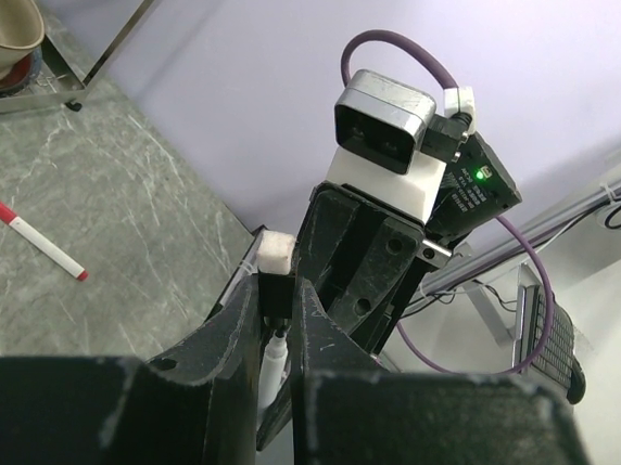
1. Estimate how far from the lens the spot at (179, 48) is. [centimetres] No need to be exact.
74 centimetres
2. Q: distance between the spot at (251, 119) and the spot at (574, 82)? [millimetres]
539 millimetres
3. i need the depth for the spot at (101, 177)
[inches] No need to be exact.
23 inches
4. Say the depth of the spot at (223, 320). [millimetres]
101 millimetres
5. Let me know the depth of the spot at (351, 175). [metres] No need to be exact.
0.23 metres
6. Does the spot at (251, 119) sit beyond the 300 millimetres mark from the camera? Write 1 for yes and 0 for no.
1
